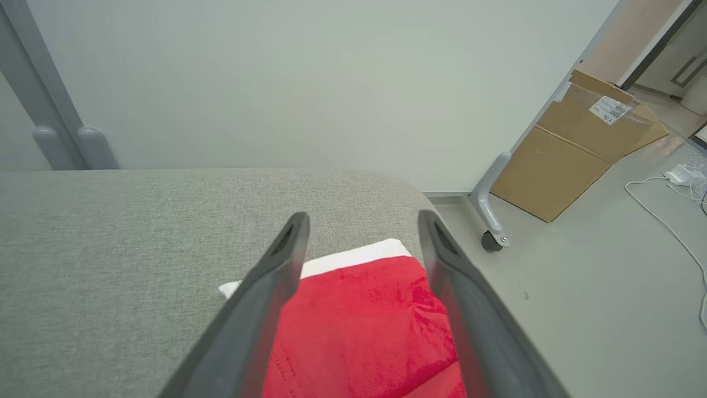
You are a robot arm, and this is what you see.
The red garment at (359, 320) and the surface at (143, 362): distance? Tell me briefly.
My estimate is 137 millimetres.
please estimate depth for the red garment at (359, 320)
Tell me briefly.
About 182 millimetres.
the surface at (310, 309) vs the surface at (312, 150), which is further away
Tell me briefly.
The surface at (312, 150), I'd say.
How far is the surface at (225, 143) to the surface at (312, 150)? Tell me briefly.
Close to 180 millimetres.
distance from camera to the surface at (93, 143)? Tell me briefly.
Estimated at 482 millimetres.
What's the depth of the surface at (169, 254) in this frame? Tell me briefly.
The camera is 217 millimetres from the surface at (169, 254).
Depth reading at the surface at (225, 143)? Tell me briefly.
The surface at (225, 143) sits about 555 millimetres away.
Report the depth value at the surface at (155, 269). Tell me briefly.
Depth: 205 millimetres.
